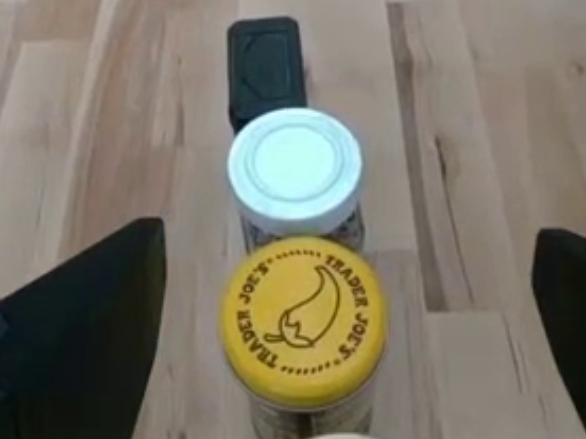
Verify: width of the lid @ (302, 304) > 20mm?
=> yes
